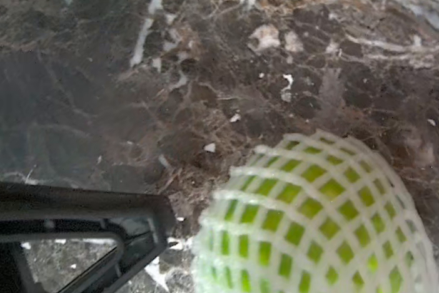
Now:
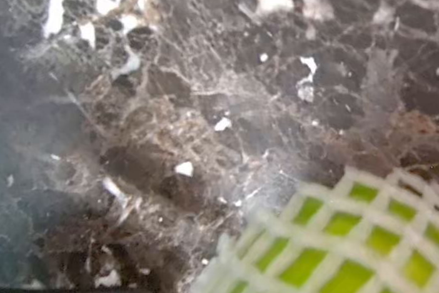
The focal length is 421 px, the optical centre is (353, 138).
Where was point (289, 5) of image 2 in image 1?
[277, 43]
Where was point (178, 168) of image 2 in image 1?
[206, 147]
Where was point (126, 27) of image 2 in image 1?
[180, 59]
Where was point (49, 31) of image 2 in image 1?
[133, 63]
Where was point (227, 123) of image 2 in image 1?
[238, 117]
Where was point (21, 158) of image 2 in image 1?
[108, 144]
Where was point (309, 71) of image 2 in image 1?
[288, 82]
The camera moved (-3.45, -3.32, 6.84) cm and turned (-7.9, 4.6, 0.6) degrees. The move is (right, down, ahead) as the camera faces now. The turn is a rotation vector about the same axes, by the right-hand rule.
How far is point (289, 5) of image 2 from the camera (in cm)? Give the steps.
Same point in image 1: (277, 43)
Lens distortion: small, but non-square pixels can throw off triangulation
Depth by eye ≈ 12.5 cm
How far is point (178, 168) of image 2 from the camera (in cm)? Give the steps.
Same point in image 1: (206, 147)
Lens distortion: small
Corrected for the turn = (206, 147) rotated by (7.9, -4.6, -0.6) degrees = (166, 90)
Shift in y = 90 - 168 = -78 px
Pixels from centre = 90 - 138 = -48 px
Depth = (focal length × move down - pixels from centre × move ahead) / shift = (421 × (-3.32) - (-48) × 6.84) / (-78) = (-1397.72 - (-328.32)) / (-78) = -1069.4 / (-78) = 13.7 cm
